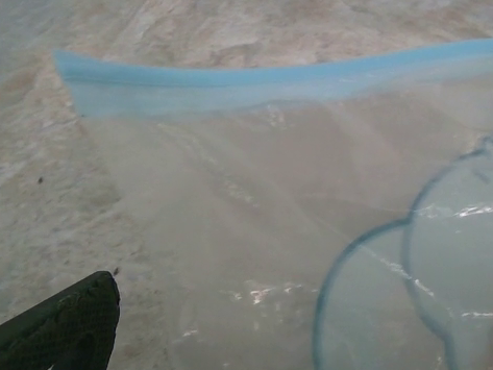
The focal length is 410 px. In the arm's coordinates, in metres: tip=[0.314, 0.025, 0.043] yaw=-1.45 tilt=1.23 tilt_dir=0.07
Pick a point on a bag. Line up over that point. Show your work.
Bag: at (268, 244)
Spot straight below the gripper: (297, 347)
Gap right in the picture ≈ -0.011 m
Gap up in the picture ≈ 0.036 m
Picture right, in the arm's axes = (cos(yaw), sin(yaw)) = (cos(-1.45), sin(-1.45)) = (0.121, -0.993)
Picture up, in the arm's axes = (-sin(yaw), cos(yaw)) = (0.993, 0.121)
Move = gap right · picture right + gap up · picture up = -0.011 · (0.121, -0.993) + 0.036 · (0.993, 0.121) = (0.034, 0.015) m
Target = tip + move = (0.314, 0.025) + (0.034, 0.015) = (0.348, 0.040) m
Length of the move = √(0.034² + 0.015²) = 0.037 m
Lined up before the move (within 0.02 m)? 0.037 ≥ 0.02, so no
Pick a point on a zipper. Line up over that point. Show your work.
Zipper: at (320, 77)
Spot straight below the gripper: (297, 347)
Gap right in the picture ≈ 0.010 m
Gap up in the picture ≈ 0.135 m
Picture right, in the arm's axes = (cos(yaw), sin(yaw)) = (cos(-1.45), sin(-1.45)) = (0.121, -0.993)
Picture up, in the arm's axes = (-sin(yaw), cos(yaw)) = (0.993, 0.121)
Move = gap right · picture right + gap up · picture up = 0.010 · (0.121, -0.993) + 0.135 · (0.993, 0.121) = (0.135, 0.006) m
Target = tip + move = (0.314, 0.025) + (0.135, 0.006) = (0.449, 0.031) m
Length of the move = √(0.135² + 0.006²) = 0.135 m
Lined up before the move (within 0.02 m)? 0.135 ≥ 0.02, so no
